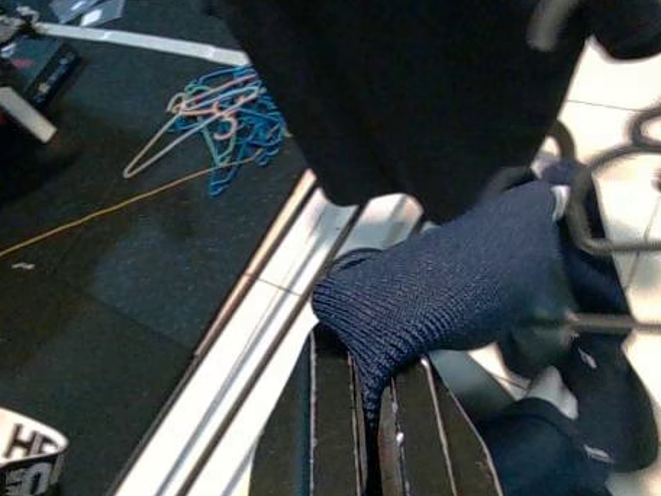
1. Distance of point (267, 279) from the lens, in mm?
The camera is 1122 millimetres from point (267, 279).
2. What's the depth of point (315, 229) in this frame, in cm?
Somewhere near 114.4 centimetres.
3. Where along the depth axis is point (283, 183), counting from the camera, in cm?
I'd estimate 121.9 centimetres.
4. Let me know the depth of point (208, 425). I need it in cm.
It's about 100.6 centimetres away.
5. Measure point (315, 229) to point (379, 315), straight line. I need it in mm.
Around 1058 millimetres, point to point.
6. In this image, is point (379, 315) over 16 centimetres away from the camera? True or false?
false
